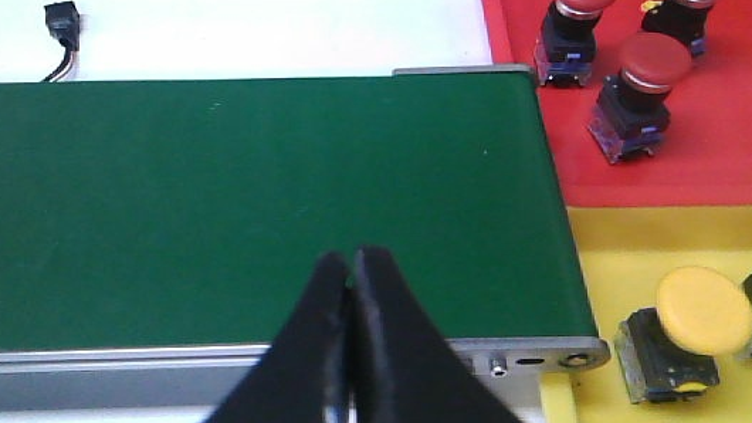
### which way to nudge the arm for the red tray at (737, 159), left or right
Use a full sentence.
Measured against the claw, the red tray at (737, 159) lies right.

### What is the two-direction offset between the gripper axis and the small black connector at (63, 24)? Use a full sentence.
Aligning the claw with the small black connector at (63, 24) in the end effector's frame takes 205 millimetres to the left and 43 millimetres down.

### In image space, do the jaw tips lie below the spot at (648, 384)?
No.

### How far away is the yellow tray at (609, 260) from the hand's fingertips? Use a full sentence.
The straight-line distance between the gripper tips and the yellow tray at (609, 260) is 305 millimetres.

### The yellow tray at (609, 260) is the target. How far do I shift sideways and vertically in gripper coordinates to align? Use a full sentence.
Aligning the claw with the yellow tray at (609, 260) in the end effector's frame takes 137 millimetres to the right and 138 millimetres down.

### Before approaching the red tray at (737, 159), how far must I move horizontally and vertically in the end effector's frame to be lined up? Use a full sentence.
To center the red tray at (737, 159) on the tool axis, the gripper moves 228 millimetres to the right and 103 millimetres down.

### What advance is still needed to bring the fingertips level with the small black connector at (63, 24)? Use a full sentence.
The along-axis distance from the fingertips to the small black connector at (63, 24) works out to 382 millimetres.

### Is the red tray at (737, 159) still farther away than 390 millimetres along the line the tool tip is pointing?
No.

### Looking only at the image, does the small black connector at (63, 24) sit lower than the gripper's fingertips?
No.

